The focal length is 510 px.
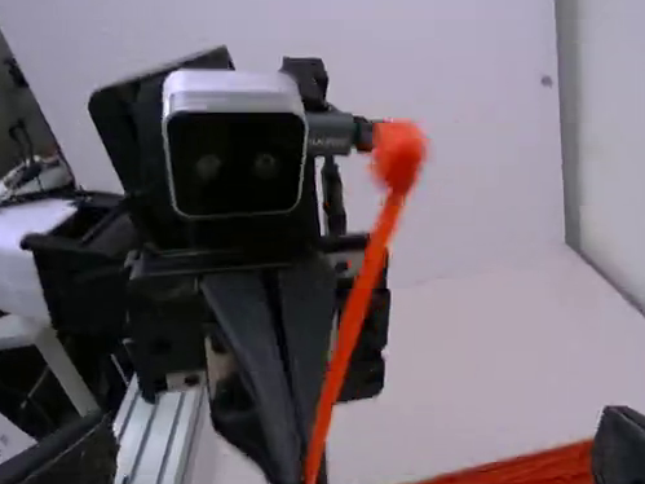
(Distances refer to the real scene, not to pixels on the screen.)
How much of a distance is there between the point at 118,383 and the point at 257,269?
1.969m

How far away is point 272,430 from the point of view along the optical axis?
0.137 meters

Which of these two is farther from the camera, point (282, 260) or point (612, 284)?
point (612, 284)

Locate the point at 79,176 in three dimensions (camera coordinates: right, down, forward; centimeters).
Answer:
(-37.0, -9.9, 79.6)

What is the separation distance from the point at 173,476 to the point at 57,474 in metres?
0.620

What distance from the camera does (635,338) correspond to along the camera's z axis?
667mm

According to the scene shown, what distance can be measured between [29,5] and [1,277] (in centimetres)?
56.8

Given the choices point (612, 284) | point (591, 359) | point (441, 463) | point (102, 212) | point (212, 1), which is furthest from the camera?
point (612, 284)

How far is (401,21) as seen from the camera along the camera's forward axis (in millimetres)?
729

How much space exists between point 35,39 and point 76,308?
1.949 ft

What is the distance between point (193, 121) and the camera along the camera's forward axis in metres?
0.149

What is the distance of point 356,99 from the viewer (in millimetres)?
772

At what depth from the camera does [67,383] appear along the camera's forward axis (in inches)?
46.94

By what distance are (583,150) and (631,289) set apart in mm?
235

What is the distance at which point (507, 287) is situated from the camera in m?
0.837

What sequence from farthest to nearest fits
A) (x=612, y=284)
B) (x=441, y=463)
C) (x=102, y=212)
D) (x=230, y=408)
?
(x=612, y=284) > (x=441, y=463) > (x=102, y=212) > (x=230, y=408)

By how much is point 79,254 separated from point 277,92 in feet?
0.543

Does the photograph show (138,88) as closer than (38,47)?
Yes

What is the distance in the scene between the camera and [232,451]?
2.224ft

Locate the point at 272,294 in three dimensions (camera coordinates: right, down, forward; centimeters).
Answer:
(-1.8, 1.9, 18.0)

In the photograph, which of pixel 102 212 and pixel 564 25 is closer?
pixel 102 212

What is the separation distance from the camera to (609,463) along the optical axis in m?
0.086

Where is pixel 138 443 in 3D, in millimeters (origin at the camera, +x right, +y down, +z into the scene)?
(-247, 272, 691)
